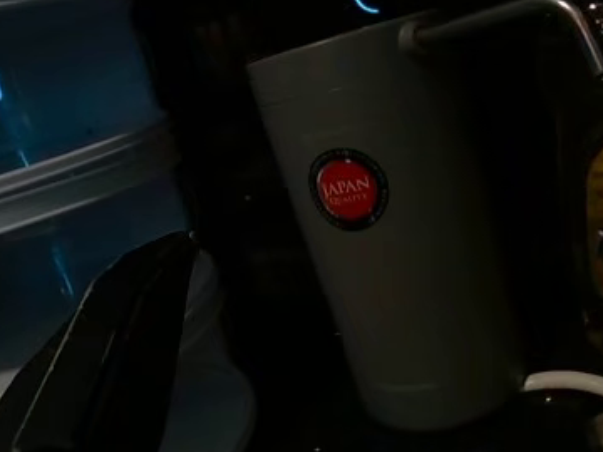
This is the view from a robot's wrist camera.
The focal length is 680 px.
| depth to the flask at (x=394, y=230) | 363 millimeters |
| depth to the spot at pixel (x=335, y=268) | 389 millimeters |
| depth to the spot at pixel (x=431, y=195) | 358 millimeters |
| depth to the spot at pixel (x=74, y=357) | 77 millimeters |
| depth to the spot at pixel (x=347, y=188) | 360 millimeters |
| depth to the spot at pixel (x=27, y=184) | 324 millimeters |
